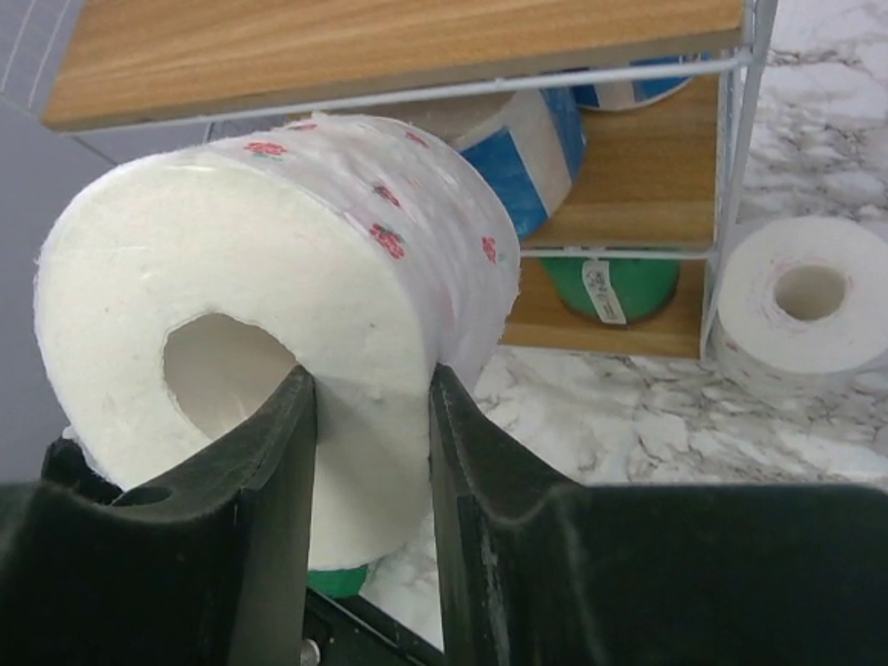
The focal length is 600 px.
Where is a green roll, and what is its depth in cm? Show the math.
Location: (614, 290)
Endpoints: (559, 291), (674, 291)
Size in pixels = 674 - 559 = 115 px
Physical size ~ 9.6 cm
Depth = focal length * physical size / size in pixels = 600 * 9.6 / 115 = 50.1 cm
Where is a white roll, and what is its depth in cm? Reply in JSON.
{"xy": [338, 244], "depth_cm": 12.6}
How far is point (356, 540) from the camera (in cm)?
15.2
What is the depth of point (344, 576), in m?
0.512
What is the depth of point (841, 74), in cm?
53.3
